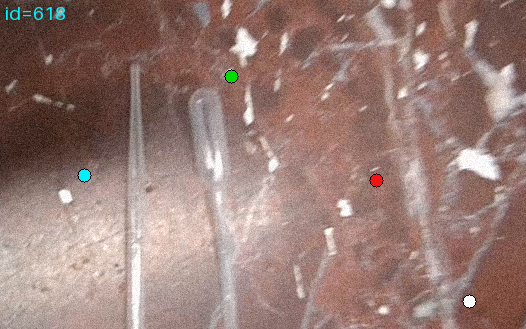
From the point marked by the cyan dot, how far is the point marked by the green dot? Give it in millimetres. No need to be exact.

Straight line: 64 millimetres.

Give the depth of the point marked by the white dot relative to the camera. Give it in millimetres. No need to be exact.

Around 256 millimetres.

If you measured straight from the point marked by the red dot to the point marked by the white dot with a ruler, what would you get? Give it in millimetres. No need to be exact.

Roughly 89 millimetres in a straight line.

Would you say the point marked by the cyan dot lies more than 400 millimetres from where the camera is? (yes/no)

No.

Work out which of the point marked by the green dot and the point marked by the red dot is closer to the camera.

The point marked by the green dot is closer.

